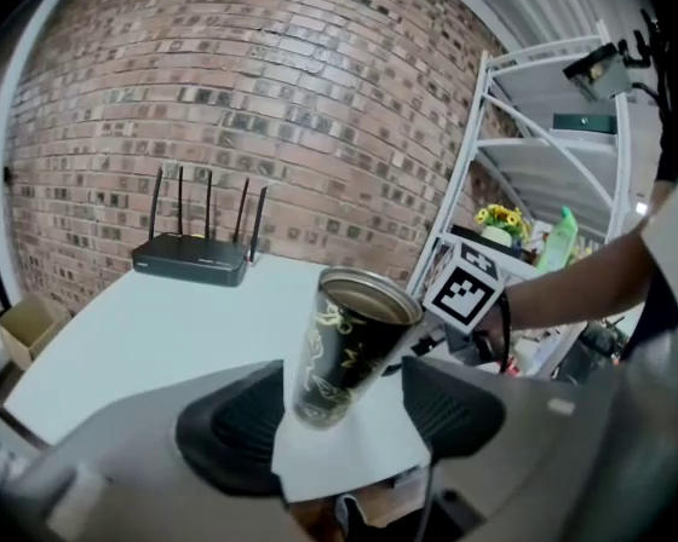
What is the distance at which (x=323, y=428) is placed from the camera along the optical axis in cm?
16.3

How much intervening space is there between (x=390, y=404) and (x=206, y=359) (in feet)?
0.848

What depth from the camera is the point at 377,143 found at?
53.4 centimetres

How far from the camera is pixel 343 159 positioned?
1.740 feet

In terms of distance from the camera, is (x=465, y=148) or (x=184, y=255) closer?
(x=184, y=255)

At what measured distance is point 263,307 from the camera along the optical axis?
332mm

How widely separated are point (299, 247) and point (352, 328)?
0.538 m

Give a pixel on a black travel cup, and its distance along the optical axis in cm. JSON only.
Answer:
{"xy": [346, 344], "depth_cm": 11.3}

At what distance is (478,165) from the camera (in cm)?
66.7

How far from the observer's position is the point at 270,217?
1.788ft

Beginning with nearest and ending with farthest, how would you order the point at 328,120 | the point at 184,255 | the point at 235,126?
the point at 184,255 < the point at 235,126 < the point at 328,120

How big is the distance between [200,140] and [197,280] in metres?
0.423

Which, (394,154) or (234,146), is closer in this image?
(234,146)

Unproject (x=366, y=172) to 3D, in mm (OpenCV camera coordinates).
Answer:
(94, -334, 568)

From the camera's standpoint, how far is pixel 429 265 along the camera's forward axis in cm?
72.3

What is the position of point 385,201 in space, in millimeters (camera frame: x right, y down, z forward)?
(171, -254, 631)

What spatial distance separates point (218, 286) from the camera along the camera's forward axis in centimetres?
33.6

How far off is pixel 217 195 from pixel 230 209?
61 mm
